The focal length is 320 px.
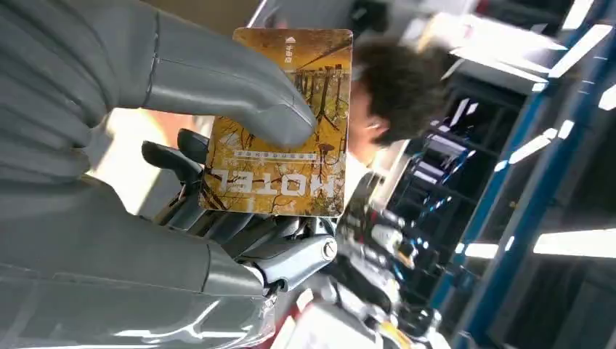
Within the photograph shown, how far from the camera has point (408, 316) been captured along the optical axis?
1.778m

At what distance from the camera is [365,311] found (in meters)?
1.666
